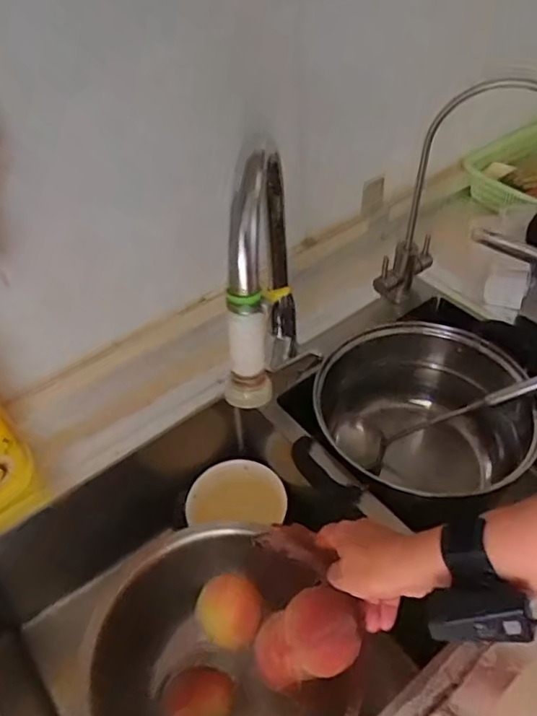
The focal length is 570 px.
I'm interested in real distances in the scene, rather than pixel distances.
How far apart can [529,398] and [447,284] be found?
28.1 cm

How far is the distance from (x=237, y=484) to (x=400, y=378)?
0.289 m

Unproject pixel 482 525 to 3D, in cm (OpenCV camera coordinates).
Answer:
(16.9, 13.2, 45.1)

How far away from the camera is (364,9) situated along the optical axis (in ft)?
1.931

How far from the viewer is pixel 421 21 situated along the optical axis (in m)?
0.576

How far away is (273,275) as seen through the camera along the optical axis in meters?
0.653

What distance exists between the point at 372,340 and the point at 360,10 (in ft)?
1.318

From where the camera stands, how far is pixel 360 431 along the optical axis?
825 mm

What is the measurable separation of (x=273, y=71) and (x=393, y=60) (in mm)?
215

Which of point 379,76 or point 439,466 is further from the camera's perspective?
point 439,466

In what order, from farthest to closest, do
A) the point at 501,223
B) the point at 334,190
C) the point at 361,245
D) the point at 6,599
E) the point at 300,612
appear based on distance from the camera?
the point at 334,190
the point at 361,245
the point at 501,223
the point at 6,599
the point at 300,612

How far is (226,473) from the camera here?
0.807m

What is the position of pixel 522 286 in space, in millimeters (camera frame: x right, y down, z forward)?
(359, -101, 807)

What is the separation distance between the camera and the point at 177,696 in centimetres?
62.8

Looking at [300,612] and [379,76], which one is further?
[379,76]

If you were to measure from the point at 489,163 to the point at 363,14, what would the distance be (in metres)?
0.560

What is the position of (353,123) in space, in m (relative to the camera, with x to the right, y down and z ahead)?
(0.127, -0.352, 0.854)

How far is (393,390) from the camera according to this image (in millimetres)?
862

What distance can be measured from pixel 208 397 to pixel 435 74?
0.485 meters

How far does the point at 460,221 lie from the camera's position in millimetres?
1002

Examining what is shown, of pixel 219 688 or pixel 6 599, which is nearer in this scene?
pixel 219 688

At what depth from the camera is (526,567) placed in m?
0.413

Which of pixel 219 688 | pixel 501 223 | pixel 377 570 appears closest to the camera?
pixel 377 570
